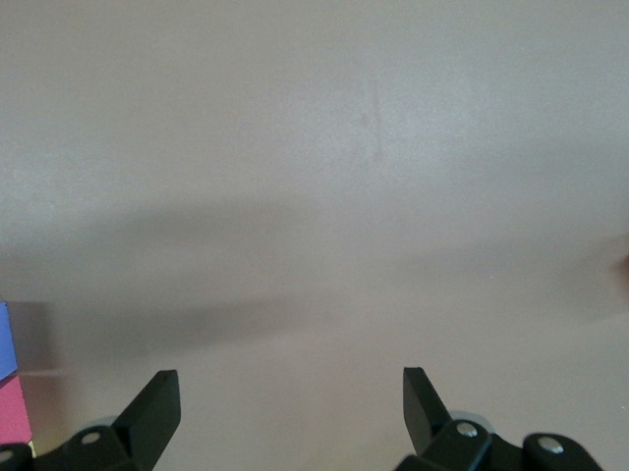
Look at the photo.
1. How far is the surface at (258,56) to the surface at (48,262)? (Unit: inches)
9.4 inches
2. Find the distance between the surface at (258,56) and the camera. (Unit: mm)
301 millimetres
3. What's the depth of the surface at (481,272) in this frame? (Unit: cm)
34.9 centimetres
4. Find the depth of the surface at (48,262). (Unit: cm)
30.9 centimetres
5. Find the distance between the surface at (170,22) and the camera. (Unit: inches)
11.4 inches
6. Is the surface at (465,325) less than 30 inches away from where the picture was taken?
yes
